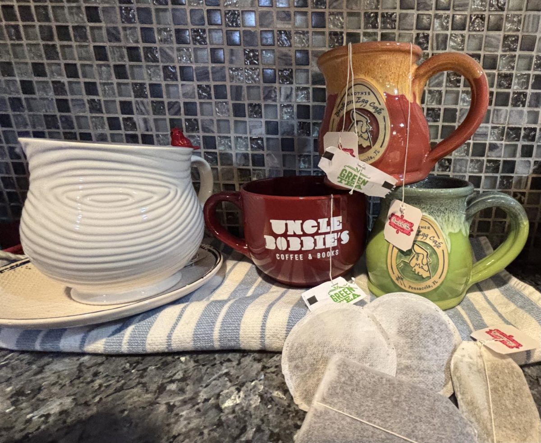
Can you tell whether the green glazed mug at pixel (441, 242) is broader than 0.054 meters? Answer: Yes.
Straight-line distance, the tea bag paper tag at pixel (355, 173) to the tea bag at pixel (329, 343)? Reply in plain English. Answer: My estimate is 0.122 meters.
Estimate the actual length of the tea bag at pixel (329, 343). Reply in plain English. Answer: My estimate is 0.070 meters.
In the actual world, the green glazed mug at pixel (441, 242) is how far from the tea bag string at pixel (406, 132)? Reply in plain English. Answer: Best guess: 0.085 meters.
